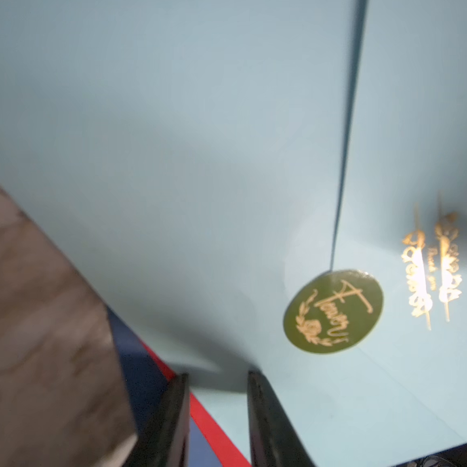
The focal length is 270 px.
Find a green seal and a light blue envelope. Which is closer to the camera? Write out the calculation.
Green seal: pixel (333, 312), depth ≈ 8.9 cm
Light blue envelope: pixel (150, 109), depth ≈ 5.3 cm
Depths: 5.3 < 8.9
Answer: light blue envelope
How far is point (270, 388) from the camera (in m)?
0.082
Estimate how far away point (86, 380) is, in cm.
7.7
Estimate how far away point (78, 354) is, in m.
0.074
